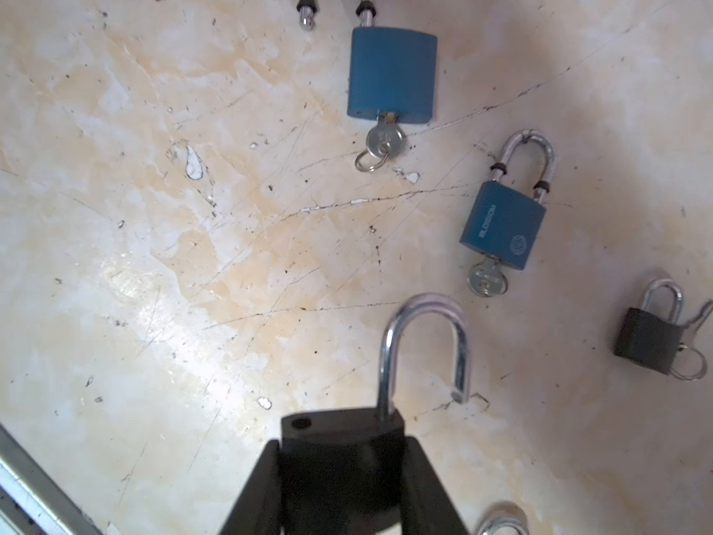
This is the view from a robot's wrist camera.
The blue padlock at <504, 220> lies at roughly 188 mm from the camera.
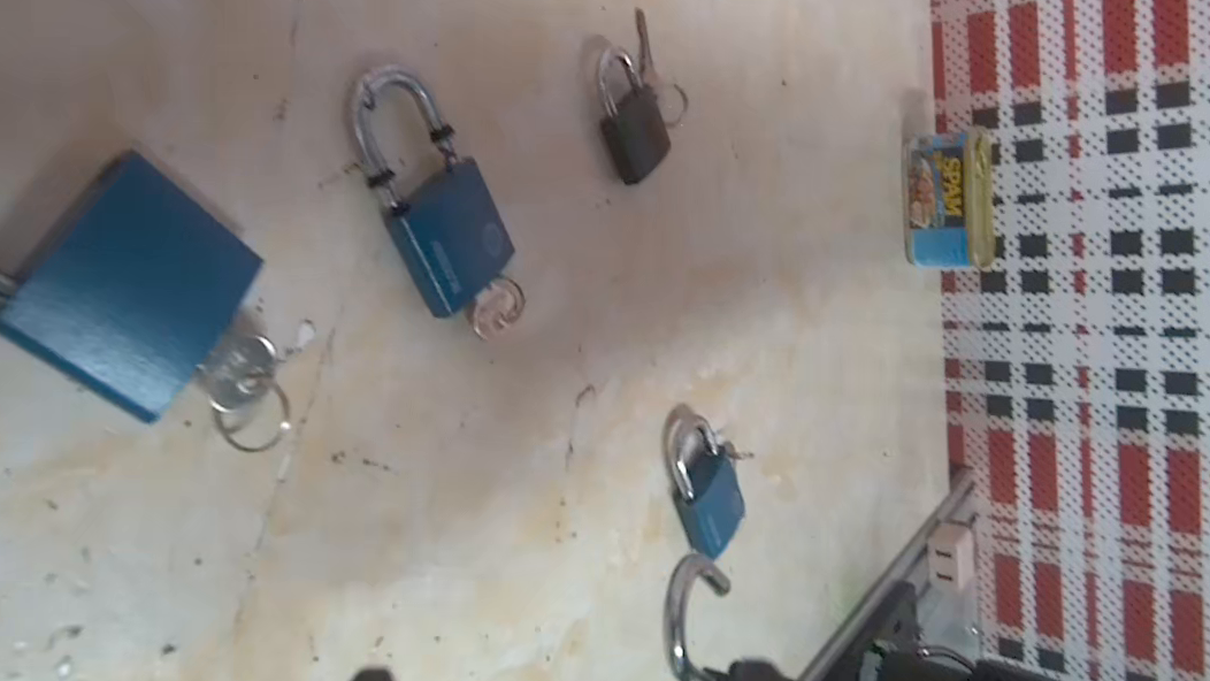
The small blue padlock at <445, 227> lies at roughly 238 mm from the camera.
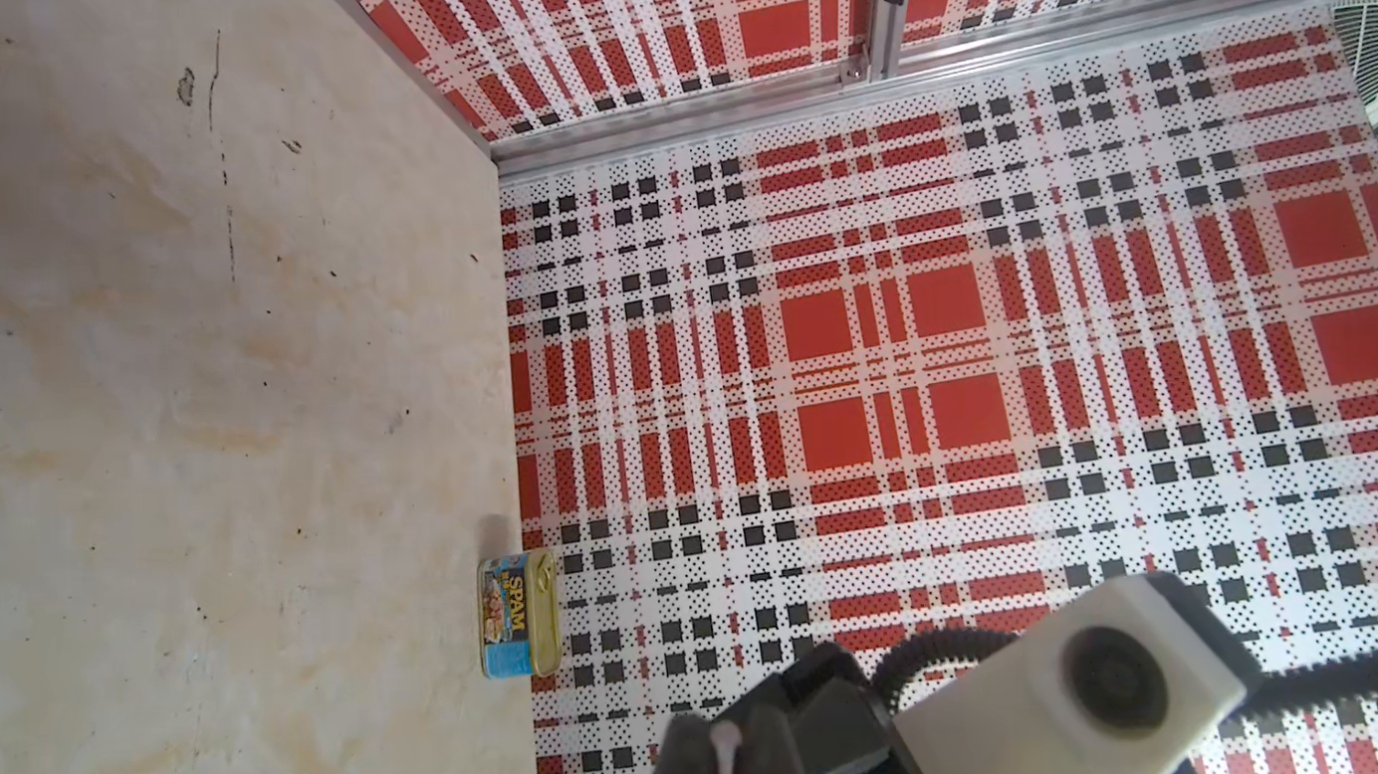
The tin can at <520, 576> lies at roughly 584 mm from the camera.
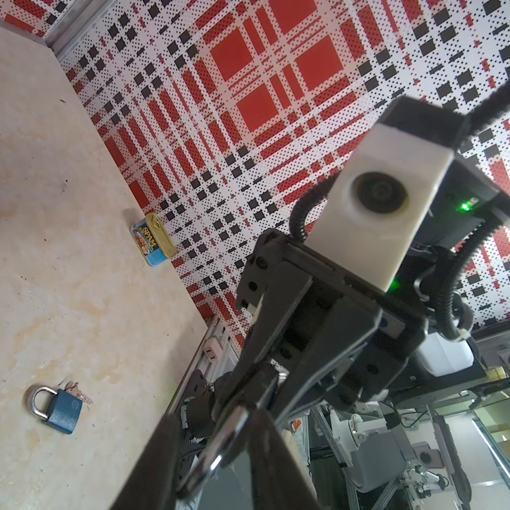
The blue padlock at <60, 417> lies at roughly 342 mm from the camera.
